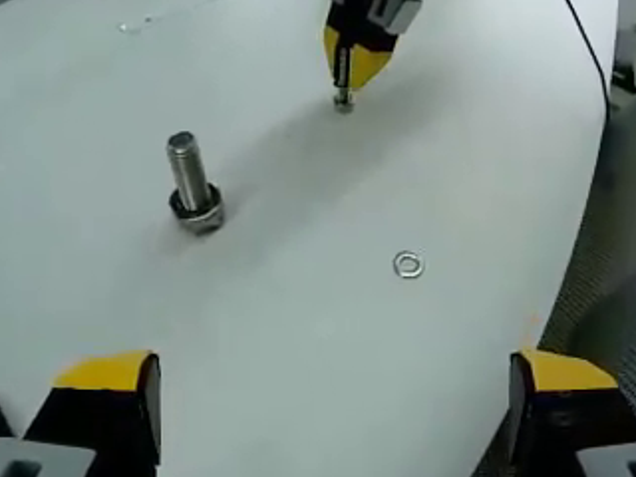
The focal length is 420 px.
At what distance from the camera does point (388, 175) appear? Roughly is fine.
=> 12 in
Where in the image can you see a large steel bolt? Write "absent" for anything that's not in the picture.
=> (191, 181)
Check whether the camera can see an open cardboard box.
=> nope
